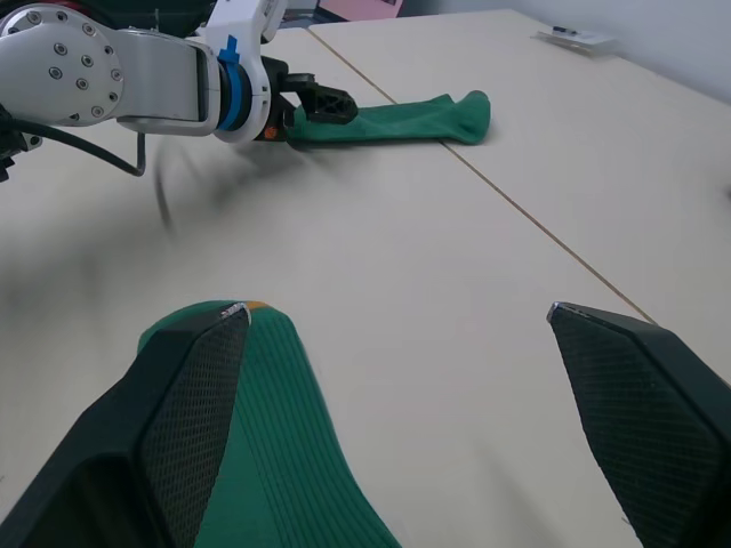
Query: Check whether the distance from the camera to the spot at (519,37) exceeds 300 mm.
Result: Yes.
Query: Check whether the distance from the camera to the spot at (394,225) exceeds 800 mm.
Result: No.
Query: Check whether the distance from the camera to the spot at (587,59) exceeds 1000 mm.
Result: No.
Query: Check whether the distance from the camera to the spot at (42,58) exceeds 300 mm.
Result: No.
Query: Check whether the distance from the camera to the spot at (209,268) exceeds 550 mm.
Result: No.
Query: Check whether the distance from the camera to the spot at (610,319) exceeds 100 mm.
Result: No.
